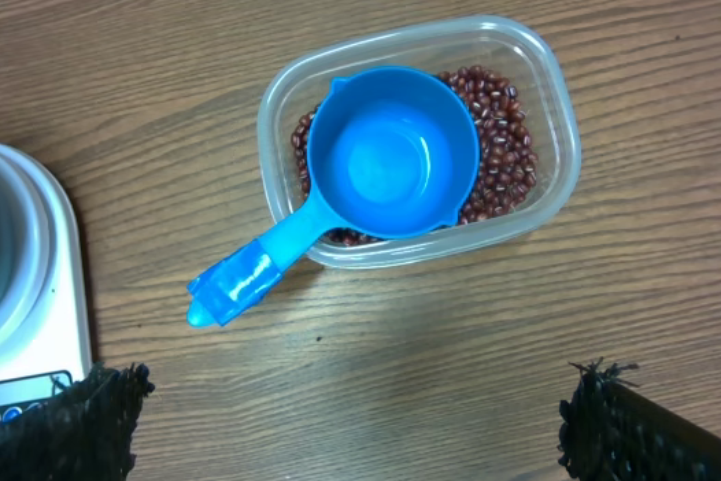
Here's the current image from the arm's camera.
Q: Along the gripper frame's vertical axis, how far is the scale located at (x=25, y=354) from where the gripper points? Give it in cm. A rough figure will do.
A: Go 11 cm down.
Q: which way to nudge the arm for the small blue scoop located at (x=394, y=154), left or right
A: From what I can see, right.
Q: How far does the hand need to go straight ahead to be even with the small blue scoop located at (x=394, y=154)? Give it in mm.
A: 186 mm forward.
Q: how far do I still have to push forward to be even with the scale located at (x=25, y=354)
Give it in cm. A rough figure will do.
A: Close to 15 cm.
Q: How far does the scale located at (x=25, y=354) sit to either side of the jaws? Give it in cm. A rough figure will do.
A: Looks like 21 cm to the left.
